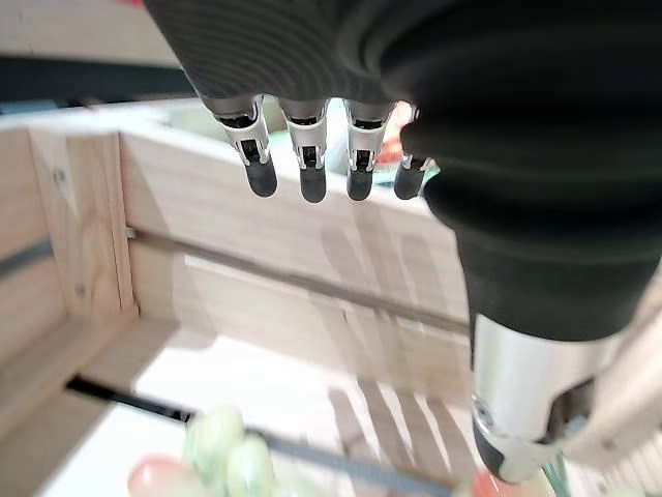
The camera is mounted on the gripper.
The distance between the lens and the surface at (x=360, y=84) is seven centimetres.
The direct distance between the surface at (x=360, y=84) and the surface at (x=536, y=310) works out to six centimetres.
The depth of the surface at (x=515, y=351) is eight centimetres.
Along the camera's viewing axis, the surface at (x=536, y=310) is seven centimetres out.
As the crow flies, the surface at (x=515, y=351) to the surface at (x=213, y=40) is nine centimetres.
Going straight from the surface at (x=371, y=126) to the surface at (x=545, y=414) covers eleven centimetres.
